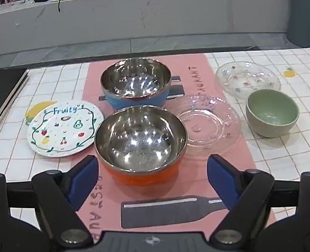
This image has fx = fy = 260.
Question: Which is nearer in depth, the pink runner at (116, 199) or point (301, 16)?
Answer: the pink runner at (116, 199)

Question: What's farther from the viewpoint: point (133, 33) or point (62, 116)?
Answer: point (133, 33)

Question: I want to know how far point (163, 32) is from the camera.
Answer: 161.3 centimetres

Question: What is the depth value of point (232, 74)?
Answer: 58.3 centimetres

